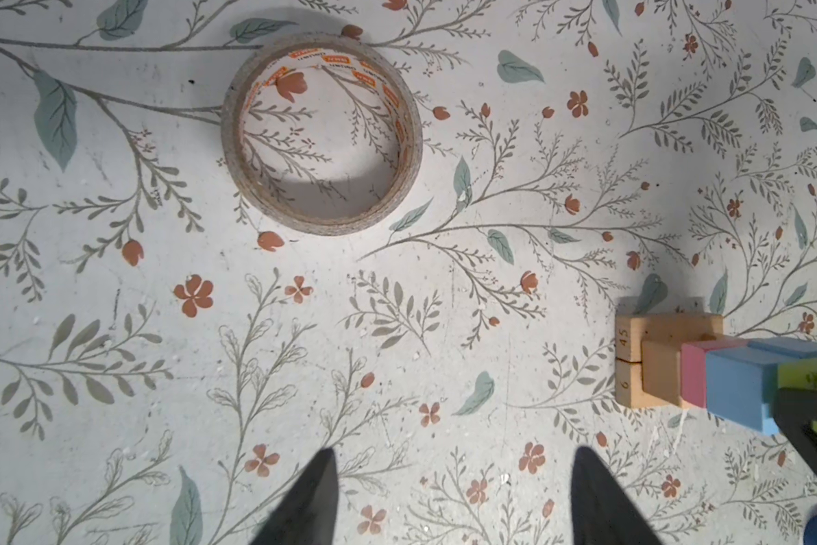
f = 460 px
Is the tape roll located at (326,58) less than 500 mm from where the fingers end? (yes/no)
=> yes
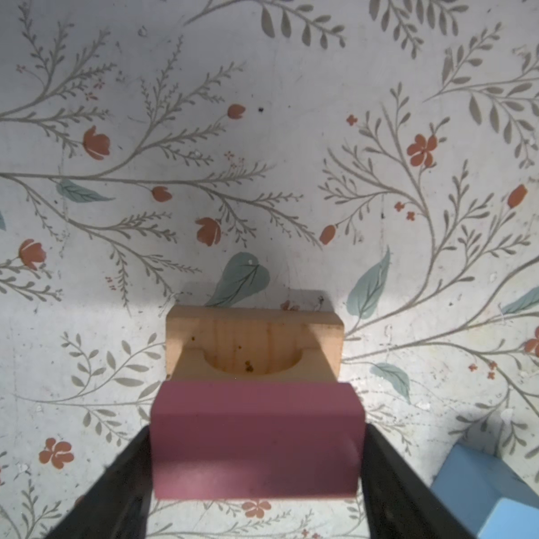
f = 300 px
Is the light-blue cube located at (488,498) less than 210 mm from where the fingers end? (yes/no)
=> yes
